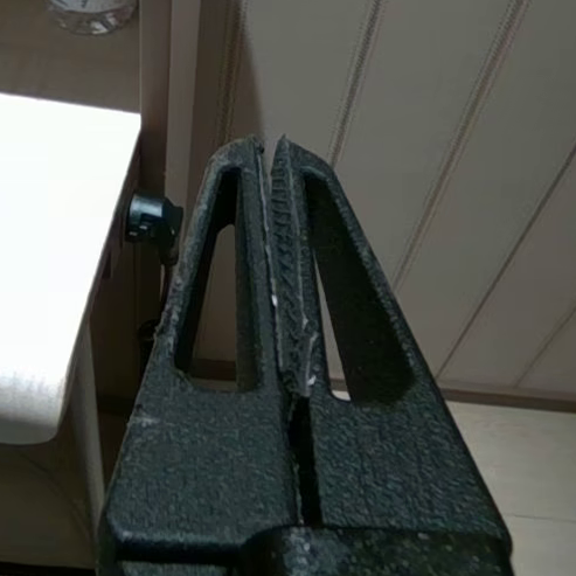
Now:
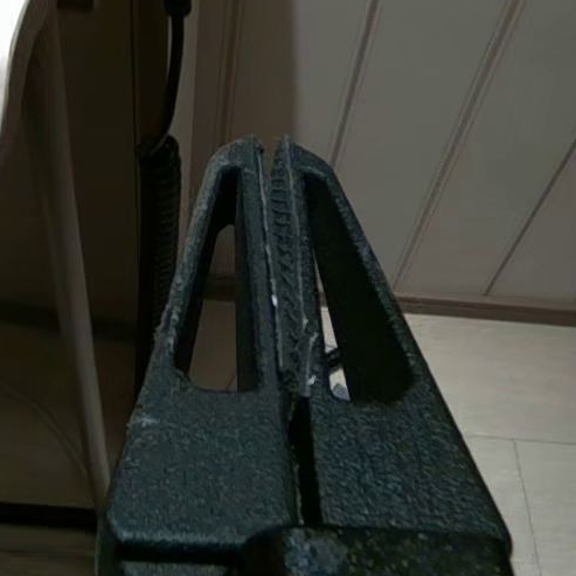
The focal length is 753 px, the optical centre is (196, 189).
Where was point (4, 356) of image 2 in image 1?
hidden
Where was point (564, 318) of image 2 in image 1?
[501, 403]
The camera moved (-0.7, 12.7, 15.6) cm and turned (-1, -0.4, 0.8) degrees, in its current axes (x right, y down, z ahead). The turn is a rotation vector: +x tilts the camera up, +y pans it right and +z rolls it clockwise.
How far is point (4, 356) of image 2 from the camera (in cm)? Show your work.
In image 1: hidden, so can't triangulate
Depth ~ 94.4 cm
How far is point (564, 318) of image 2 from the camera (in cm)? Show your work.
In image 1: (501, 403)
Lens distortion: small
Corrected for the turn = (501, 403) rotated by (1, 0.4, -0.8) degrees = (509, 385)
Parallax in y = 385 - 318 = 67 px
Pixels from centre = 385 - 189 = 196 px
Depth = (focal length * move down - pixels from centre * move ahead) / parallax = (753 * 12.7 - 196 * 15.6) / 67 = (9563.1 - 3057.6) / 67 = 6505.5 / 67 = 97.1 cm
